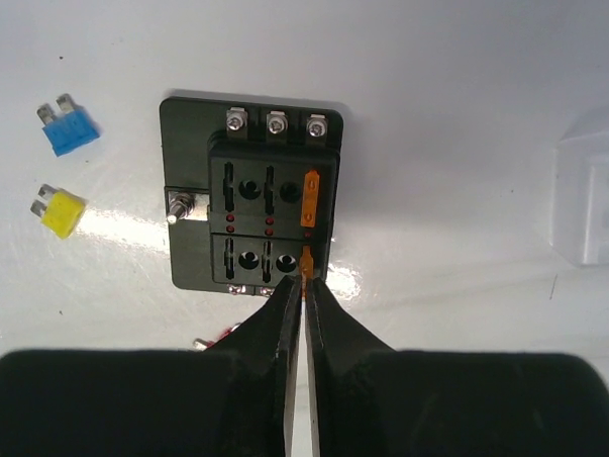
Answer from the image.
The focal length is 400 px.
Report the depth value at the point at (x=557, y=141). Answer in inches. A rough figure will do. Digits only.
6
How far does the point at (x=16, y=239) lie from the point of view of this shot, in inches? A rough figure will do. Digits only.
7
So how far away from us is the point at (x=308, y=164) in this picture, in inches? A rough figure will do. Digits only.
6
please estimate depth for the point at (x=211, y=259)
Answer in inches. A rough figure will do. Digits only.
6
